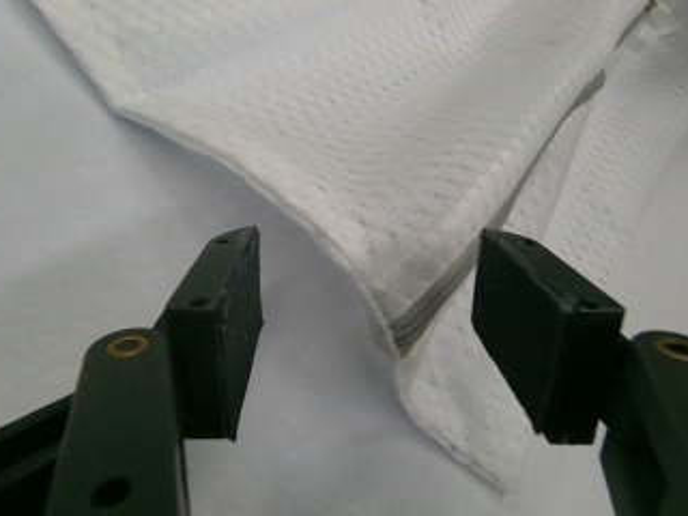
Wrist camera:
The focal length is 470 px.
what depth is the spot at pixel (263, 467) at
about 12.2 cm

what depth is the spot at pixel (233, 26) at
about 15.9 cm

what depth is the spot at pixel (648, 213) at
about 22.6 cm

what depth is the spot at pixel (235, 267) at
about 8.7 cm

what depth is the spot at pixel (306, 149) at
about 15.6 cm

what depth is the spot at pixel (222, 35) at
about 15.7 cm

